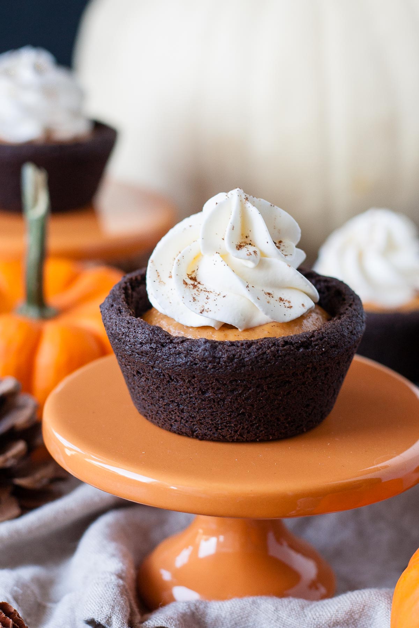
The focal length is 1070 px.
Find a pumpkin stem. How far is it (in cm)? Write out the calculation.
Pixel: (35, 240)
Endpoints: (32, 163), (36, 318)
Apparent size = √((36 − 32)² + (318 − 163)²) = 155 px
Real size ≈ 5.6 cm
Depth = focal length × real size ÷ apparent size = 1070 × 5.6 ÷ 155 = 38.7 cm
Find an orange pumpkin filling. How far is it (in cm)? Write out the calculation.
Pixel: (236, 333)
Endpoints: (149, 324), (328, 318)
Apparent size = √((328 − 149)² + (324 − 318)²) = 179 px
Real size ≈ 4.8 cm
Depth = focal length × real size ÷ apparent size = 1070 × 4.8 ÷ 179 = 28.7 cm
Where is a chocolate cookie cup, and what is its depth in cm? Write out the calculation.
Pixel: (232, 369)
Endpoints: (119, 365), (345, 371)
Apparent size = √((345 − 119)² + (371 − 365)²) = 226 px
Real size ≈ 5.9 cm
Depth = focal length × real size ÷ apparent size = 1070 × 5.9 ÷ 226 = 27.9 cm
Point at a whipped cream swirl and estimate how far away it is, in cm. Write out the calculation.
Pixel: (230, 266)
Endpoints: (146, 276), (304, 257)
Apparent size = √((304 − 146)² + (276 − 257)²) = 159 px
Real size ≈ 4.4 cm
Depth = focal length × real size ÷ apparent size = 1070 × 4.4 ÷ 159 = 29.6 cm
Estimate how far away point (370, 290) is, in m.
0.40
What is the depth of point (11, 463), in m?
0.33
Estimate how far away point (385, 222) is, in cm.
42.4
